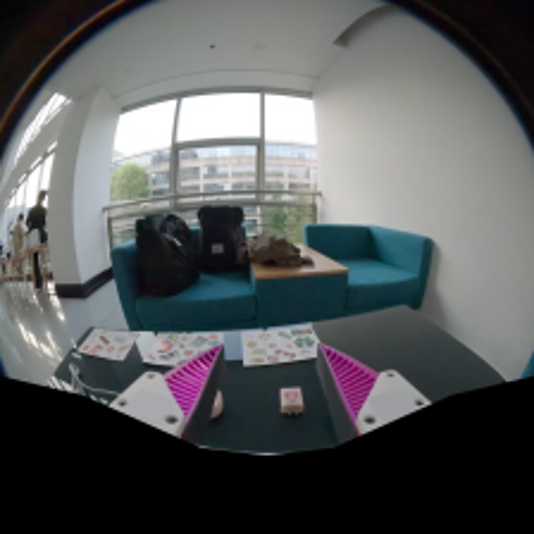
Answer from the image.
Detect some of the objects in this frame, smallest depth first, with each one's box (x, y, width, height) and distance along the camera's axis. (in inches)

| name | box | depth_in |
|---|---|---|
| small pink white box | [281, 386, 22, 29] | 12.1 |
| white sticker sheet | [79, 329, 62, 31] | 17.9 |
| white sticker sheet | [141, 331, 83, 36] | 19.1 |
| pink round object | [157, 341, 15, 12] | 19.5 |
| white sticker sheet | [241, 324, 78, 43] | 20.7 |
| black bag | [136, 215, 64, 81] | 34.7 |
| wooden side table | [250, 243, 98, 84] | 37.1 |
| brown bag | [248, 234, 64, 33] | 39.2 |
| black bag | [198, 205, 48, 67] | 49.9 |
| teal sofa | [112, 224, 319, 107] | 50.9 |

